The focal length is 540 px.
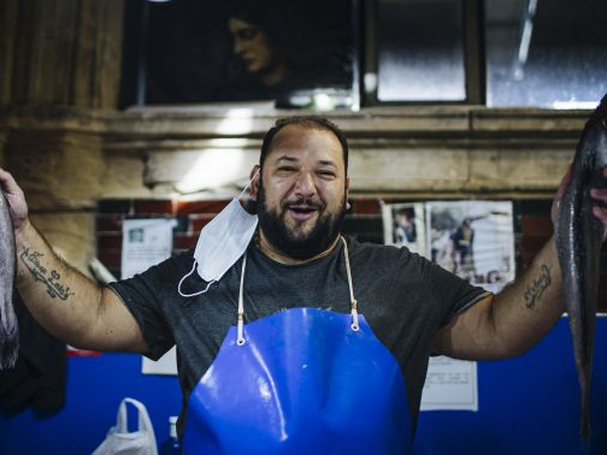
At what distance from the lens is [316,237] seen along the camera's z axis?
1.78 m

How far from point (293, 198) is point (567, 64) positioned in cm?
253

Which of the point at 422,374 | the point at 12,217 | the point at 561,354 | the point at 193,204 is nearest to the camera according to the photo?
the point at 12,217

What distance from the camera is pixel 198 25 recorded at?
3580mm

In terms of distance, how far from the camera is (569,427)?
2.60 meters

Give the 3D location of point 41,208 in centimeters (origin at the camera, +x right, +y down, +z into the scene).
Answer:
(-155, -11, 311)

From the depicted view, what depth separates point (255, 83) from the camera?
3478mm

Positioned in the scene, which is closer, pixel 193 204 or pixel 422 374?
pixel 422 374

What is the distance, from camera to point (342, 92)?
3.44 meters

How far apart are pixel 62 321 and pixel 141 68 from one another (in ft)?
7.82

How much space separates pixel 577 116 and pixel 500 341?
1.96 meters

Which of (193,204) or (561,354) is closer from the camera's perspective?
(561,354)

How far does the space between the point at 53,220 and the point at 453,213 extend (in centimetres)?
232

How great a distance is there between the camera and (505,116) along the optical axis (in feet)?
10.2

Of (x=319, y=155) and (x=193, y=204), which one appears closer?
(x=319, y=155)

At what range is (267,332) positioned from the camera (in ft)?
5.52

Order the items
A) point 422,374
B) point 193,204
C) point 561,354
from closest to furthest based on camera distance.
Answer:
point 422,374 < point 561,354 < point 193,204

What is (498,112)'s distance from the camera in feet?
10.3

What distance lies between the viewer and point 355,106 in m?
3.42

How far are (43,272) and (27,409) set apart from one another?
148 cm

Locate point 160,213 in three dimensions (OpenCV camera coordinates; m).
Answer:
(-0.84, -0.08, 3.12)

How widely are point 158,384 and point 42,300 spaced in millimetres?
1281

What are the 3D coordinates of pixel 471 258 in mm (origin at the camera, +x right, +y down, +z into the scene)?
(920, 169, 2991)
